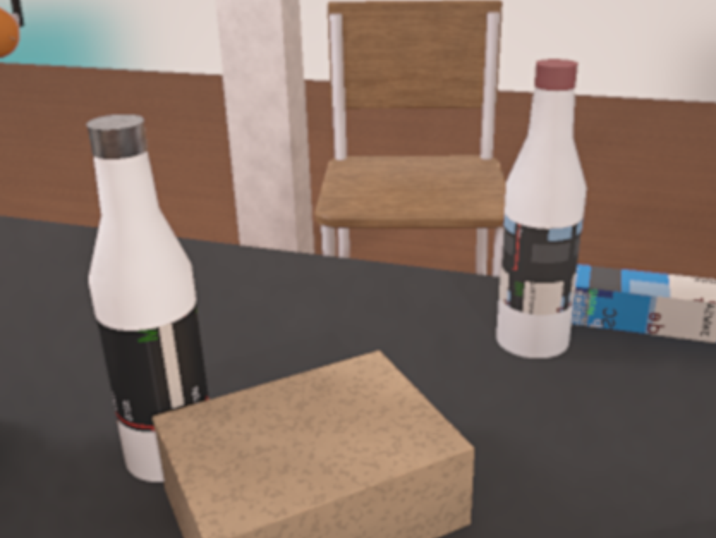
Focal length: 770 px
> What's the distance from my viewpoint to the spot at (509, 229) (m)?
0.592 m
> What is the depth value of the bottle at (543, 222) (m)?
0.569 m
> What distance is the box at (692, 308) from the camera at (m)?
0.627 m
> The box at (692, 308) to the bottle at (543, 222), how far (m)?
0.165 m
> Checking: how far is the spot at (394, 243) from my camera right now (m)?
2.627 m
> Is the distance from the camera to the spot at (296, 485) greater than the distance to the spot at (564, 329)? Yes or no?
no
